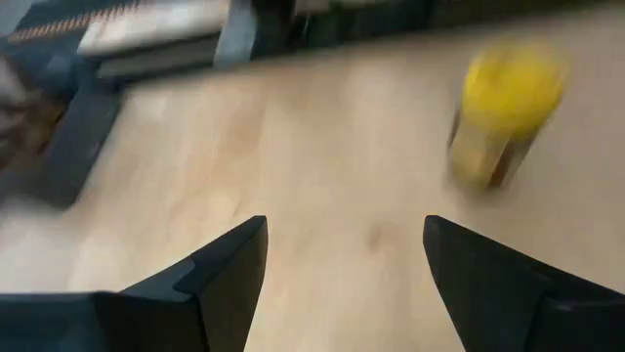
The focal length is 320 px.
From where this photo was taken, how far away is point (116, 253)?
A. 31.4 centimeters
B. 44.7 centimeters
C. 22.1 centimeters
A.
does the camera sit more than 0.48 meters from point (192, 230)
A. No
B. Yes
A.
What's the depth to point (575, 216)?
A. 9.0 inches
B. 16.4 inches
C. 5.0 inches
A.
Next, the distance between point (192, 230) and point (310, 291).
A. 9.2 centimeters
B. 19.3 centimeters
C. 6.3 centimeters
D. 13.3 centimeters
D.
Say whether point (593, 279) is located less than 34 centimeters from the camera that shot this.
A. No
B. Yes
B.
